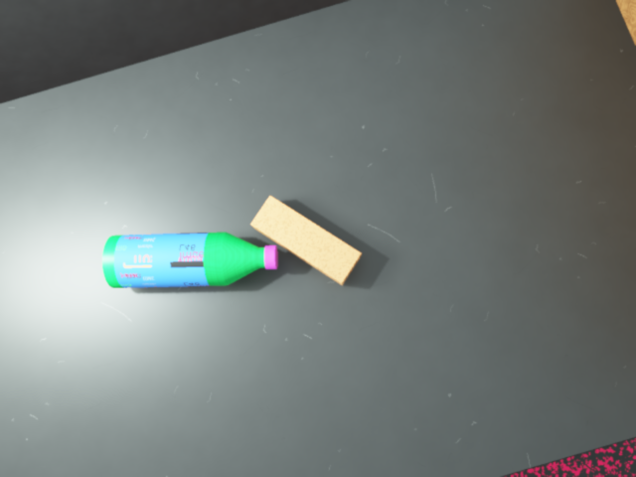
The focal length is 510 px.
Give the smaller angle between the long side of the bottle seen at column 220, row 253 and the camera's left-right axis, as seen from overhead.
Around 1°
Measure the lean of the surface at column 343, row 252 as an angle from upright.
Around 90°
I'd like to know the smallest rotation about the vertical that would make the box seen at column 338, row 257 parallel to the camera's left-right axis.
Around 33°
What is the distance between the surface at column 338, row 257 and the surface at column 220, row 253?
Around 0.145 metres
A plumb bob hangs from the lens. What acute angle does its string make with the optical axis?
Around 10°
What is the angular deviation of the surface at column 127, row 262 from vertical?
Around 80°
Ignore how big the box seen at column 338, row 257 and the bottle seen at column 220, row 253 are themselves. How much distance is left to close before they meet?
Around 0.005 metres
